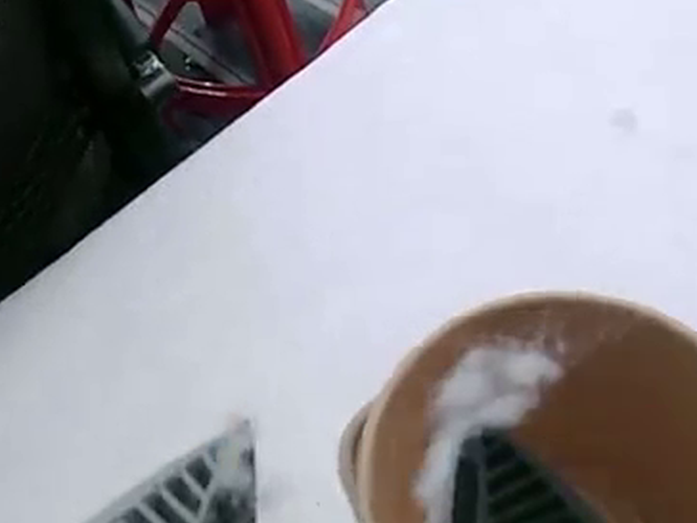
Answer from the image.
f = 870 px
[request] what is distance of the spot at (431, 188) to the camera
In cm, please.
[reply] Approx. 38.1 centimetres.
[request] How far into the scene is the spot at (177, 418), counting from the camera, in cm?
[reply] Approx. 35.2 centimetres.
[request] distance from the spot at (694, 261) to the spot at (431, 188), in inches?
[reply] Approx. 4.2 inches.
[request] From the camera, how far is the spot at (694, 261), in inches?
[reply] Approx. 13.8 inches.
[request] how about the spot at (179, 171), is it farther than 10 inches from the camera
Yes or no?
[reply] Yes.
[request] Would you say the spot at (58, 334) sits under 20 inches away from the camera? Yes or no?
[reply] Yes.
